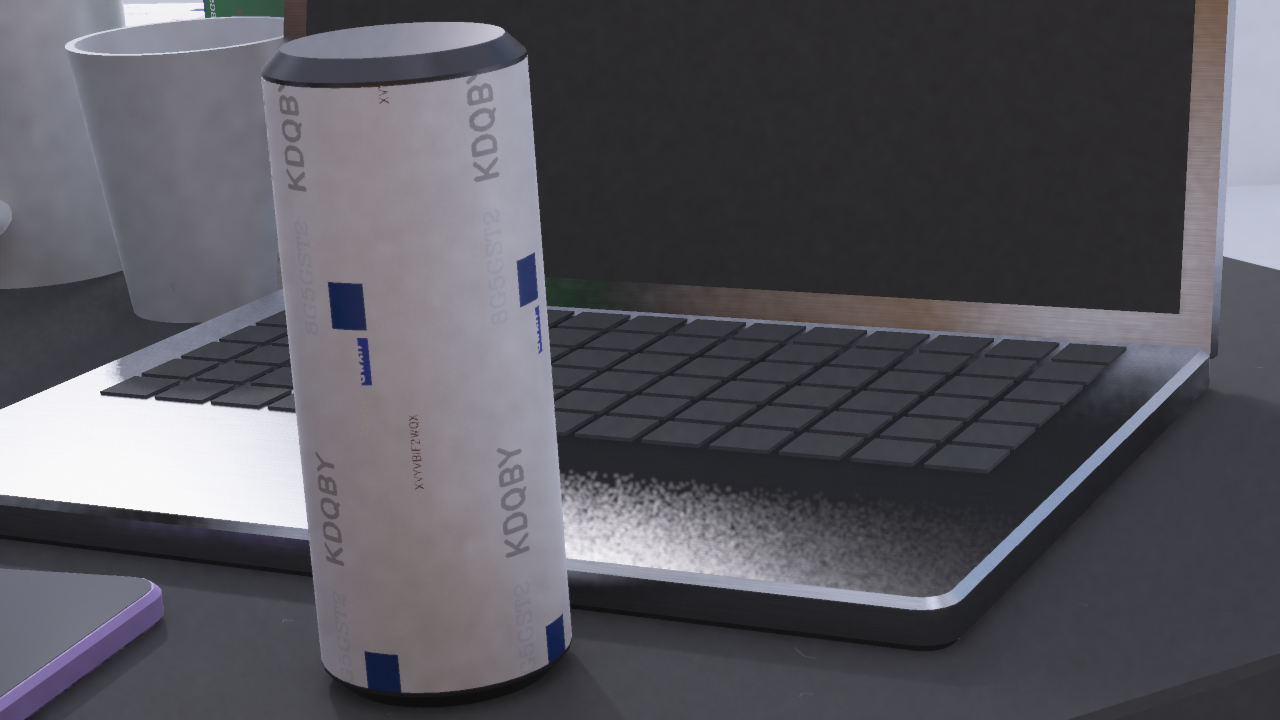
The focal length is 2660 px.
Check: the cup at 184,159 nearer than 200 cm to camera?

Yes.

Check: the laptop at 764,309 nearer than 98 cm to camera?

Yes.

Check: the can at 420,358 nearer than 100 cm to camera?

Yes.

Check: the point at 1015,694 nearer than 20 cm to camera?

No.

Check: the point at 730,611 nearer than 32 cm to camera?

No.

